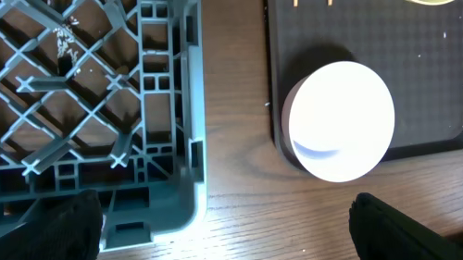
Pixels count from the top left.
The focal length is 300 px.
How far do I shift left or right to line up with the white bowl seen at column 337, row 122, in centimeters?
right by 12.5 centimeters
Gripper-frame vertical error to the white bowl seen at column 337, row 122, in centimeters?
down by 10.1 centimeters
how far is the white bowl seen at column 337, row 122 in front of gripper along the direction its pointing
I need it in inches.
approx. 8.9 inches
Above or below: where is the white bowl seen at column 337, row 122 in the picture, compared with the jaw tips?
above
